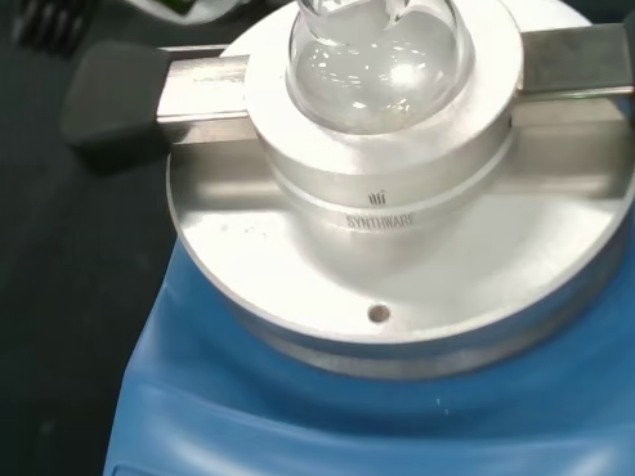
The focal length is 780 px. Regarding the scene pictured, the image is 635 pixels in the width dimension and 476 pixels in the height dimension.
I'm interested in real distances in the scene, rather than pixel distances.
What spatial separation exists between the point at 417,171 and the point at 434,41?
0.114ft

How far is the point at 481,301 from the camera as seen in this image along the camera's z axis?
0.764 feet

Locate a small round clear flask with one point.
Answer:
(374, 40)

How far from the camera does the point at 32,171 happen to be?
38.0 centimetres

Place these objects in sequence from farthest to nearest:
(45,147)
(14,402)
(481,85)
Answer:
(45,147) > (14,402) > (481,85)

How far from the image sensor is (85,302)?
0.33 metres

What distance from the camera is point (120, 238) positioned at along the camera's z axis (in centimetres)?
35.0

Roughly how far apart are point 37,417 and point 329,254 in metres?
0.14

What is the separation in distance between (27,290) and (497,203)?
0.21 m

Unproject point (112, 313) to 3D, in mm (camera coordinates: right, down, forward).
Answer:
(-85, 31, 330)

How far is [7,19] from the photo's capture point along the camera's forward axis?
0.45m

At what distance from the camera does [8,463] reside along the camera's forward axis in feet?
0.99

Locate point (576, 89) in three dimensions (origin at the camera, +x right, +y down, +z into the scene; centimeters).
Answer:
(7.2, -4.1, 21.9)

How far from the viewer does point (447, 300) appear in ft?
0.77

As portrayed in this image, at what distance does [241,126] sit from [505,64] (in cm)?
8.1

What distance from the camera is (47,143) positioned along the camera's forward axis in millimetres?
389

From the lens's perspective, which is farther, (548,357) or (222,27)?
(222,27)

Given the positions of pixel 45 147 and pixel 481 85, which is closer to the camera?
pixel 481 85
